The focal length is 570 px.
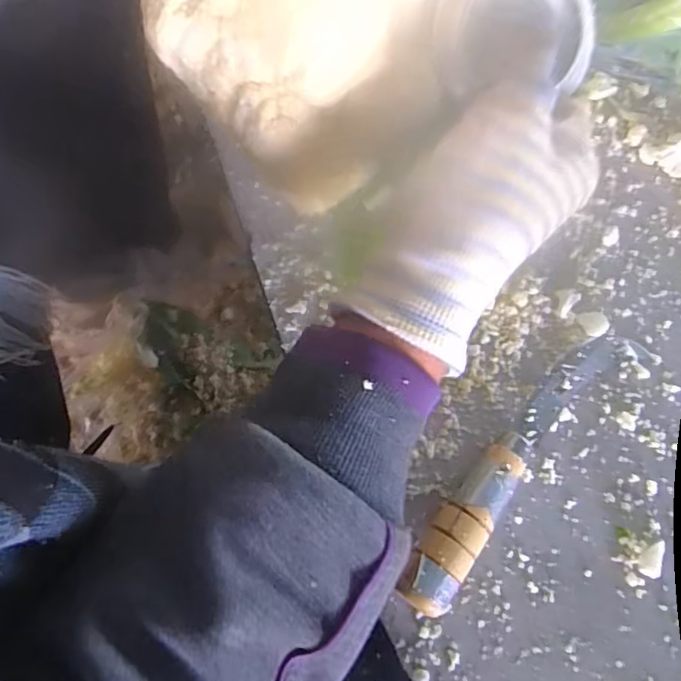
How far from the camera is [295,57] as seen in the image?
0.720 feet

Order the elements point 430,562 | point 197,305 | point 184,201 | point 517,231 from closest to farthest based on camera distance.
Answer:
point 517,231, point 430,562, point 197,305, point 184,201

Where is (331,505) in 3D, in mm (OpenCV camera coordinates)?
(-3, 51, 176)

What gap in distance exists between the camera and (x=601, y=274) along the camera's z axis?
1.061 ft

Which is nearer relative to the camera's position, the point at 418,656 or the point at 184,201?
the point at 418,656

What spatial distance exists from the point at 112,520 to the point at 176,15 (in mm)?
198

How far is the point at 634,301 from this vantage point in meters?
0.32

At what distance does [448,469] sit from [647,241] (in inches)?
6.96

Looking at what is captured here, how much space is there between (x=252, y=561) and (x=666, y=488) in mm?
228

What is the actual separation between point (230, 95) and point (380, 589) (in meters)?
0.20

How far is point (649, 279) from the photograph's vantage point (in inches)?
12.71

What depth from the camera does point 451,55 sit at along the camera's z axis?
0.22 metres

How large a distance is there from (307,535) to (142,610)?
5.5 cm

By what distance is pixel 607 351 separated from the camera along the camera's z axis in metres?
0.31

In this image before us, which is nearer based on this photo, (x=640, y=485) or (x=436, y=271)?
(x=436, y=271)

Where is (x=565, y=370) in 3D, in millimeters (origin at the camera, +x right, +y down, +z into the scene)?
(120, 16, 304)

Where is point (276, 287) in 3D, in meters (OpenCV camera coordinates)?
(-0.036, -0.030, 0.324)

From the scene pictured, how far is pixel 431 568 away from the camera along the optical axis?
0.26m

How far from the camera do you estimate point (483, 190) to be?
0.19 meters

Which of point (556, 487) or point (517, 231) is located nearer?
point (517, 231)

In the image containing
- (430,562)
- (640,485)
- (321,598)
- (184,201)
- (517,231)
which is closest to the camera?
(321,598)

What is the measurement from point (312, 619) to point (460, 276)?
120 mm

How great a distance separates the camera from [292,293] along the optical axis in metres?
0.32
